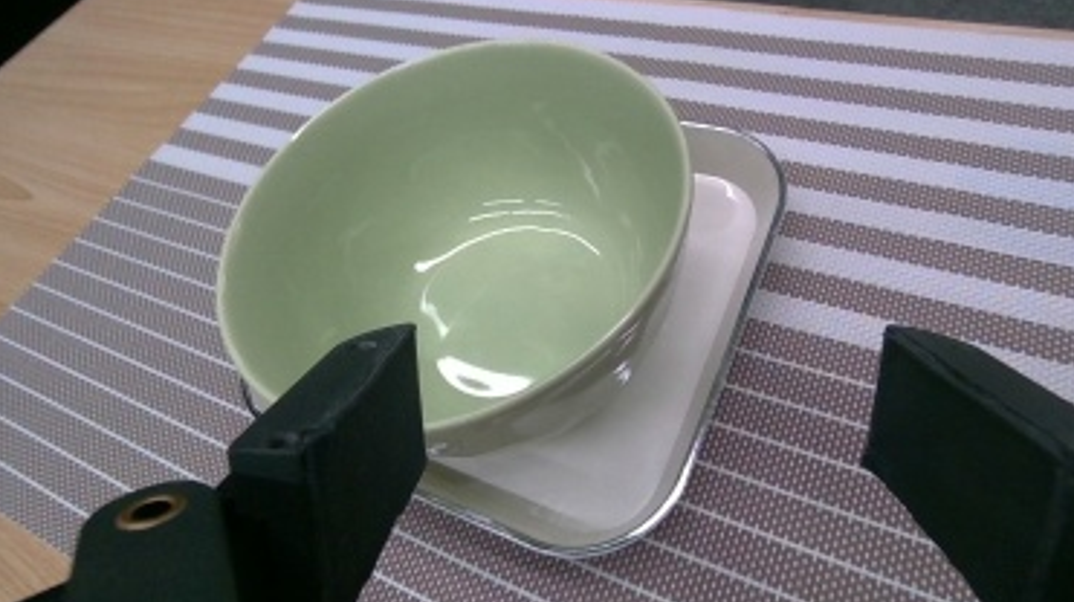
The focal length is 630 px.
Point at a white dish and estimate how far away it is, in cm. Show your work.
Position in the image: (571, 490)
Opposite edges: (511, 536), (780, 180)
Span in pixels = √((780 − 511)² + (536 − 180)²) = 446 px
True span ≈ 13.6 cm
Distance from the camera = focal length × true span ÷ span in pixels = 630 × 13.6 ÷ 446 = 19.2 cm
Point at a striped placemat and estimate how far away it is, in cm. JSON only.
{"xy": [994, 154], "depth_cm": 21.4}
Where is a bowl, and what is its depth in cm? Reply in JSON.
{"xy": [467, 209], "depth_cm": 22.5}
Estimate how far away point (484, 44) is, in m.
0.189
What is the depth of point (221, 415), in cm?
22.2
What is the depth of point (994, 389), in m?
0.073
